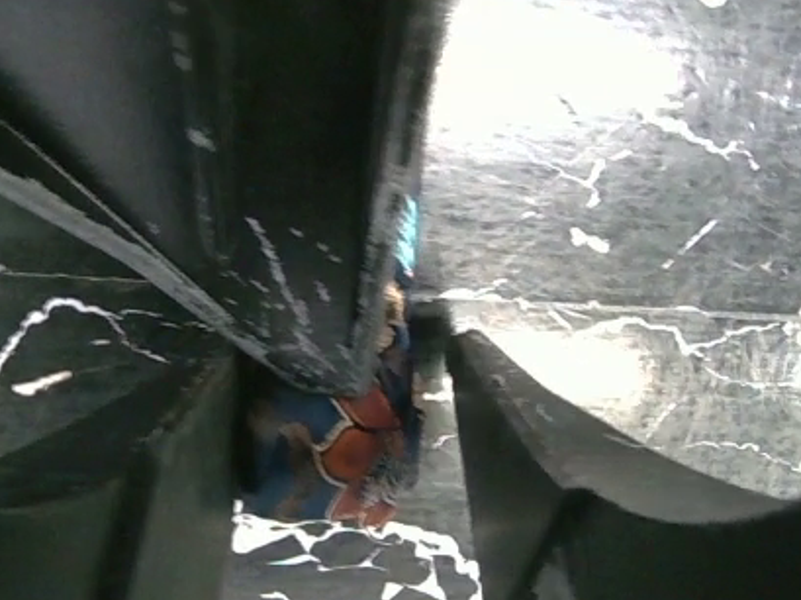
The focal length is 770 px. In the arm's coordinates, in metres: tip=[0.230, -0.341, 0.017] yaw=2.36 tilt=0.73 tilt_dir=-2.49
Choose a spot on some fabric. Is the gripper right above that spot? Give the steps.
Fabric: pixel (331, 455)
Going straight down, the gripper lands at: (349, 347)
Error right in the picture ≈ -0.004 m
Error up in the picture ≈ -0.014 m
Picture right, in the arm's axes = (cos(yaw), sin(yaw)) = (cos(2.36), sin(2.36)) = (-0.710, 0.704)
Picture up, in the arm's axes = (-sin(yaw), cos(yaw)) = (-0.704, -0.710)
Move = error right · picture right + error up · picture up = -0.004 · (-0.710, 0.704) + (-0.014) · (-0.704, -0.710) = (0.013, 0.007) m
Goal = tip + move = (0.230, -0.341) + (0.013, 0.007) = (0.243, -0.334) m
Distance to move = √(0.013² + 0.007²) = 0.015 m
Lined up (within 0.02 m)? 0.015 < 0.02, so yes
